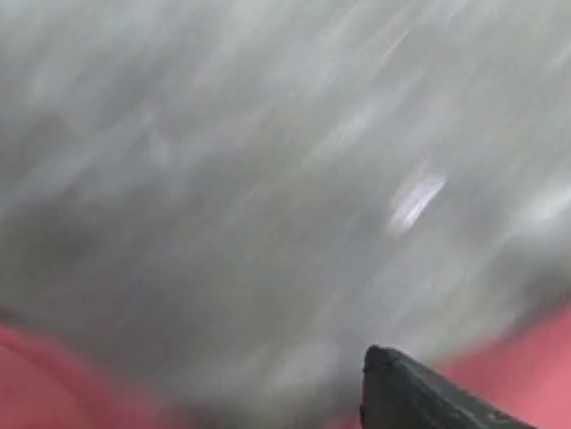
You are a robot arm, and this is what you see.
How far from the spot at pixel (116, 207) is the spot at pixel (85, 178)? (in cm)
~0.8 cm

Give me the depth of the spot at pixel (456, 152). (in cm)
~17.0 cm

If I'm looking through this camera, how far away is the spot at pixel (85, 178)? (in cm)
~14.9 cm

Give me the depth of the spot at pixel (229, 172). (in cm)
~15.7 cm

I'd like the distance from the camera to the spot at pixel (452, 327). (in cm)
~17.7 cm

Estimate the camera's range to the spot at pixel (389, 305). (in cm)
~17.2 cm

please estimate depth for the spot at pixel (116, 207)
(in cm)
~15.1 cm

